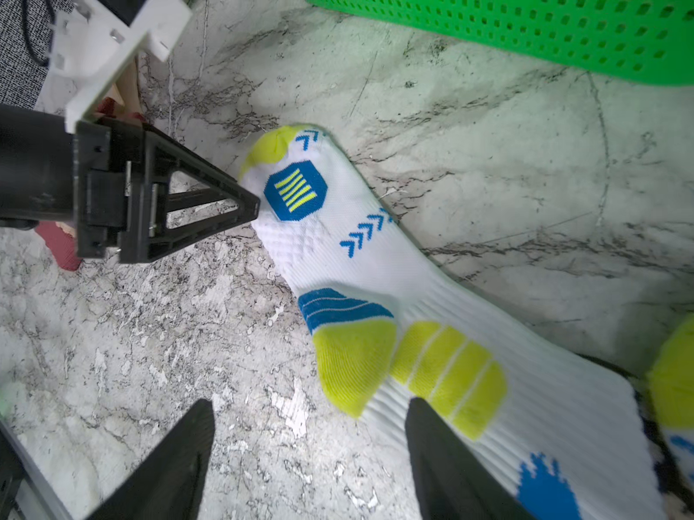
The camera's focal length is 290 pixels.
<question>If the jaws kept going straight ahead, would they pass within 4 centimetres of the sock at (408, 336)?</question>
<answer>Nope.</answer>
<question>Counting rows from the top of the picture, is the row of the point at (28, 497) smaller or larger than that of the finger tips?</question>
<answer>Larger.</answer>
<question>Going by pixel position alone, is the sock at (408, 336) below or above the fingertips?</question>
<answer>Above.</answer>
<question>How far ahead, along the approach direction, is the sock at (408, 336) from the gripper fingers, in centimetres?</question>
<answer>7.4</answer>
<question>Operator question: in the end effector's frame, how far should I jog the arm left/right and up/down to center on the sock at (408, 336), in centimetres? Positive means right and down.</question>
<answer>5.9, 3.3</answer>
